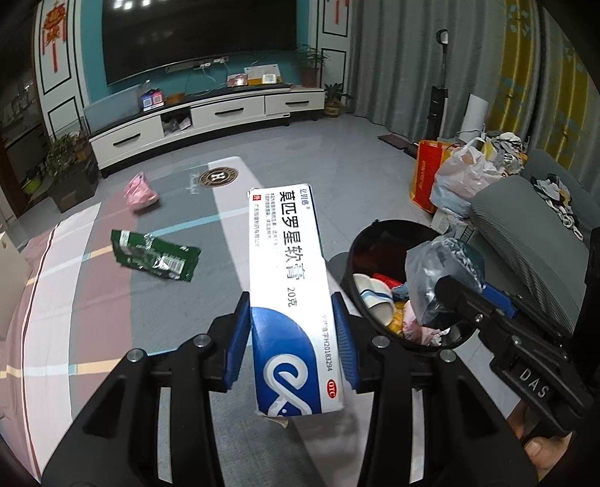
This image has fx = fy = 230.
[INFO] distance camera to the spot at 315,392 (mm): 88
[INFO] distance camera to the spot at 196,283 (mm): 272
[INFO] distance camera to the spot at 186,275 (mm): 273
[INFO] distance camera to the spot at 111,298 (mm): 242
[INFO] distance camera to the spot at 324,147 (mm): 1578
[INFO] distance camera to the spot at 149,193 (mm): 349
